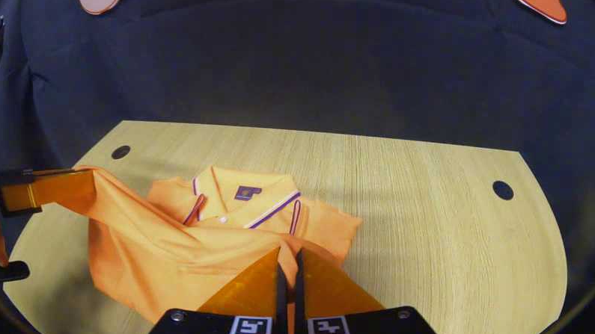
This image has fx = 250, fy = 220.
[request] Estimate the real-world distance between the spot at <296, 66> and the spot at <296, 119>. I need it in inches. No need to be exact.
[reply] about 5 inches
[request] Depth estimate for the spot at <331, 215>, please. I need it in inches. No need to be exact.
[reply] about 12 inches
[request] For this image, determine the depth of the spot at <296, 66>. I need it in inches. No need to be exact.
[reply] about 14 inches
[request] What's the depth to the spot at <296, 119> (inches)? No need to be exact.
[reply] about 18 inches
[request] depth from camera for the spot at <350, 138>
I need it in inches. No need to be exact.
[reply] about 18 inches
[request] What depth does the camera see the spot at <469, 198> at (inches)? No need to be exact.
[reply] about 13 inches
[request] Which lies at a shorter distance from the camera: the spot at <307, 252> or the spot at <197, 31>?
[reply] the spot at <307, 252>
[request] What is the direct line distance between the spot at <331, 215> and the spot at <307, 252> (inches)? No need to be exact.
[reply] about 7 inches
